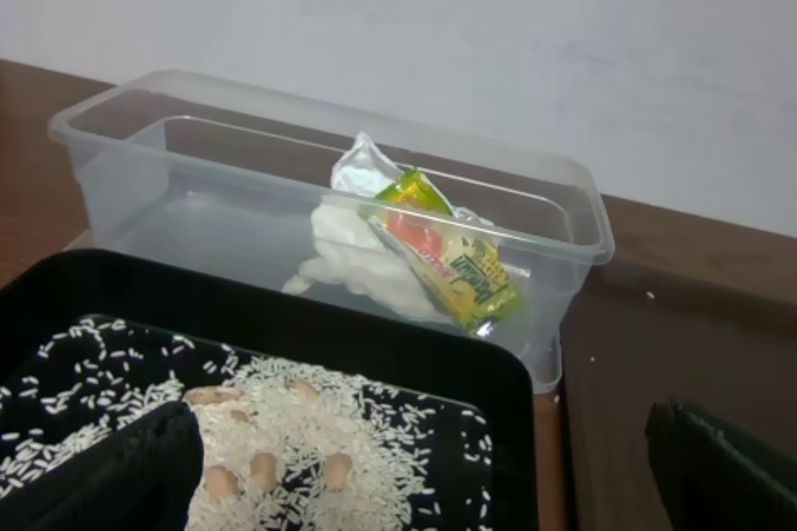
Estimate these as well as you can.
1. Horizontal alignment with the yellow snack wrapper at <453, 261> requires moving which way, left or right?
Should be right.
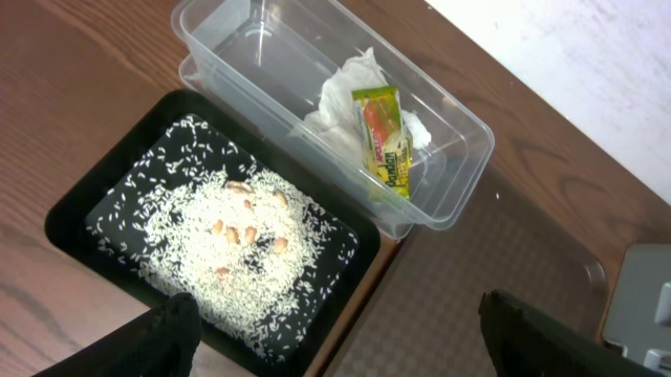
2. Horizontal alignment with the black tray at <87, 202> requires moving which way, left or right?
Should be left.
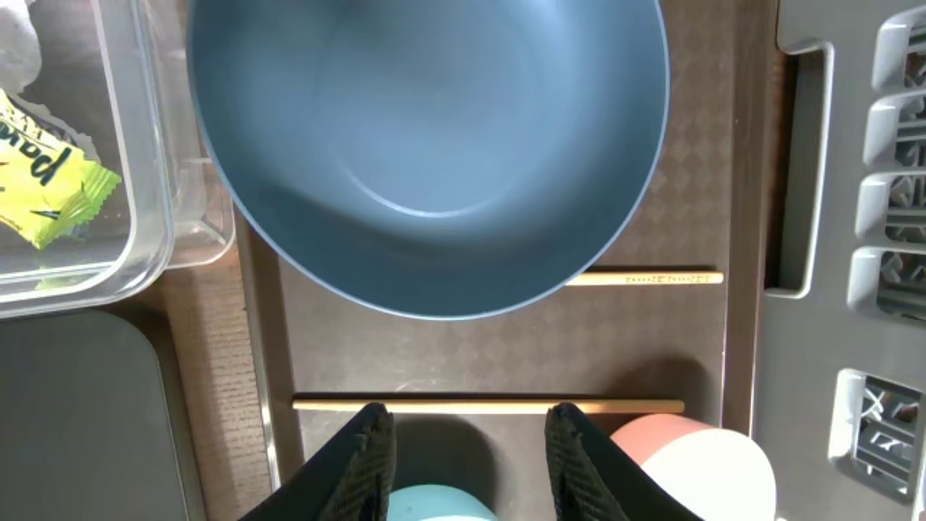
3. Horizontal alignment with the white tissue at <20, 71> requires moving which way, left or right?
Should be left.
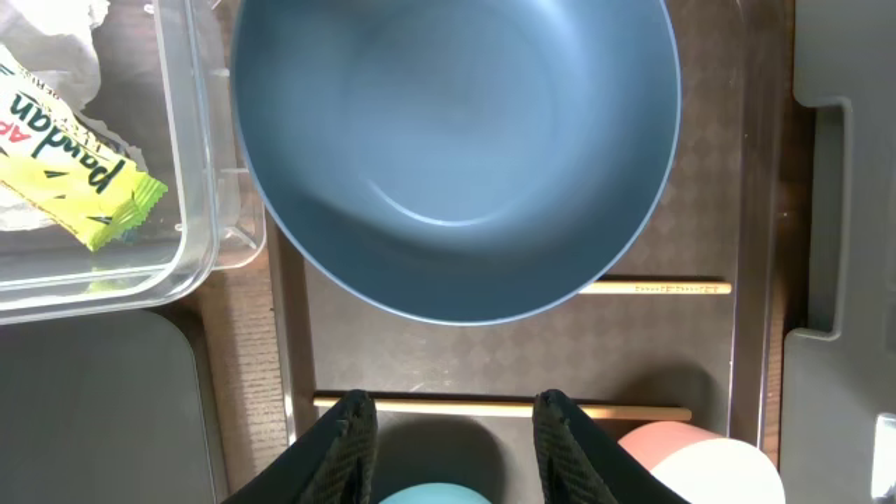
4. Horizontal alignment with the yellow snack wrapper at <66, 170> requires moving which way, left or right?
Should be left.
